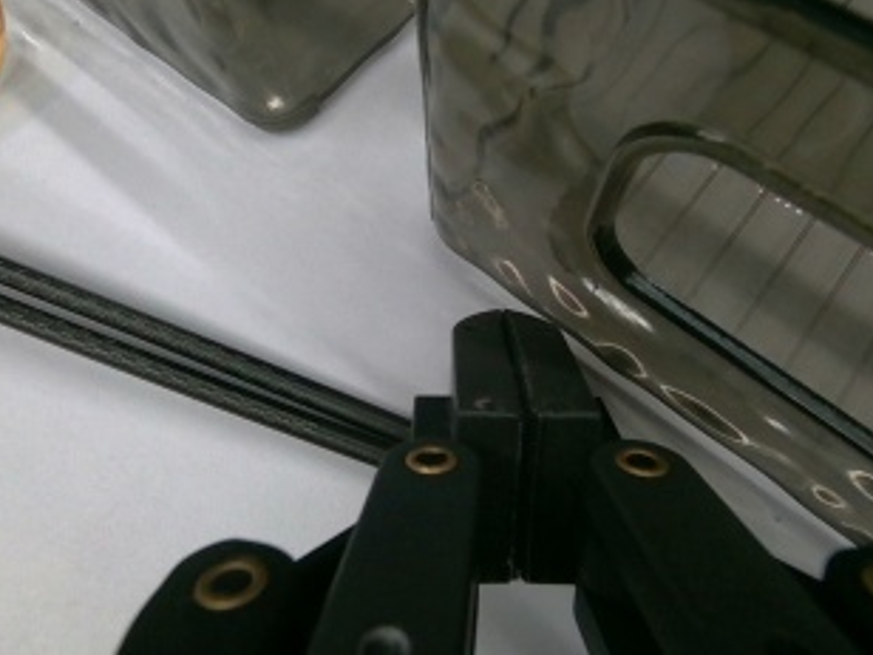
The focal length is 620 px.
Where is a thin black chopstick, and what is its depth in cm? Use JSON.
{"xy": [21, 296], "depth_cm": 11.5}
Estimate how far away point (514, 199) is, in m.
0.091
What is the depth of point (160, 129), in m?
0.137
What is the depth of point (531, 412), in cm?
7.3
